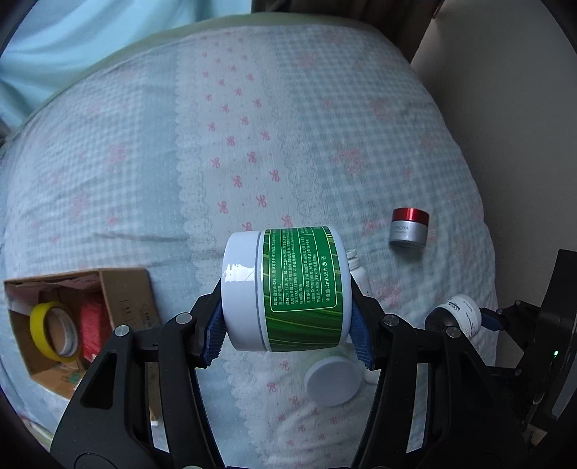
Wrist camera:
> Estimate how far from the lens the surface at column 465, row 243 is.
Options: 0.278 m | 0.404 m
0.278 m
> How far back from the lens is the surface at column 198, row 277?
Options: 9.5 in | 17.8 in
9.5 in
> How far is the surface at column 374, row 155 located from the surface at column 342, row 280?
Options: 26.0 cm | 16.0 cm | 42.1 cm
26.0 cm
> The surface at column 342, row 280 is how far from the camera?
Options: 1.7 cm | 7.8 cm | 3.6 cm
7.8 cm
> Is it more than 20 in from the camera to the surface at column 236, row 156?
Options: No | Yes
No
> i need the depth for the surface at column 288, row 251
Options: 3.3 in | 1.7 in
3.3 in
